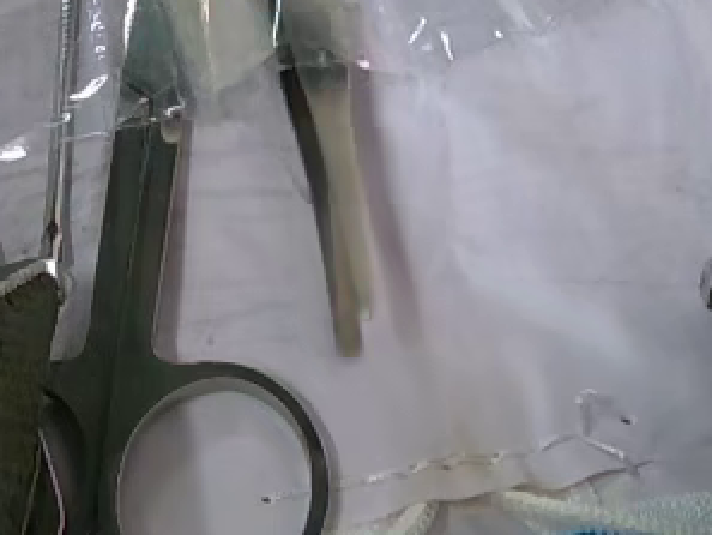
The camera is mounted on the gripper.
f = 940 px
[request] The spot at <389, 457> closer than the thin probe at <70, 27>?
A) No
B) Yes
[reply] B
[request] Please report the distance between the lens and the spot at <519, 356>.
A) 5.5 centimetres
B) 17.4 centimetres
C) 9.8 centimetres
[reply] C
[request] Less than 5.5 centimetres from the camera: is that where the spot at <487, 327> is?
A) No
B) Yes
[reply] A
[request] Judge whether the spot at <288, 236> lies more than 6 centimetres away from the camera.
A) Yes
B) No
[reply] A
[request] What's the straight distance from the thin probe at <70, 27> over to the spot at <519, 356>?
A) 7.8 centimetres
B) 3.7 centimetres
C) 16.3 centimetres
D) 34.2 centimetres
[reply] A
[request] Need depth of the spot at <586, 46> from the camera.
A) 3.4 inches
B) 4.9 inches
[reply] B
